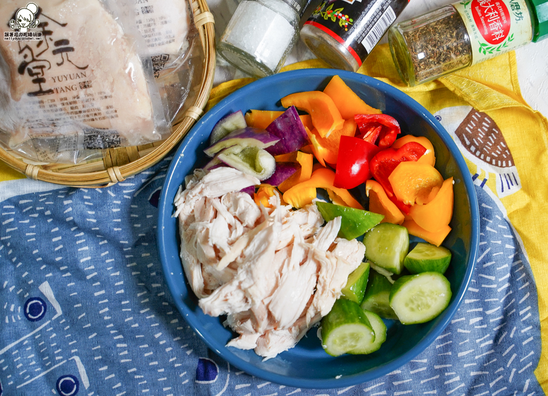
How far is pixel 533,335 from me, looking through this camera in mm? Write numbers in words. three hundred eighty-three millimetres
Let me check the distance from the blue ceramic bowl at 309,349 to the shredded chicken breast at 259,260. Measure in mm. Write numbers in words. ninety-two millimetres
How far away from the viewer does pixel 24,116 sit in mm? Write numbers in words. three hundred thirty millimetres
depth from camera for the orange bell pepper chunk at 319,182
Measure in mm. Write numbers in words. three hundred fifty-six millimetres
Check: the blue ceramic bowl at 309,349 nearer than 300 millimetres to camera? no
